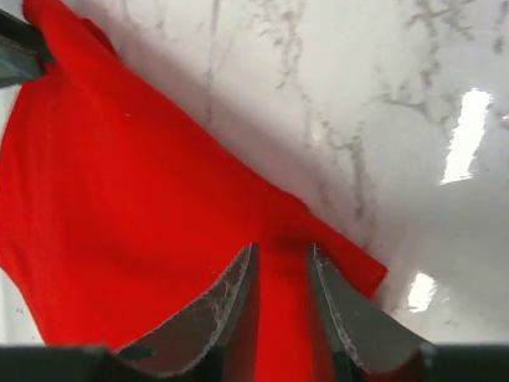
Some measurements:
left/right distance from the fingertips to the red cloth at column 123, row 208
76mm left
how far ahead along the gripper direction is the red cloth at column 123, row 208
~64mm
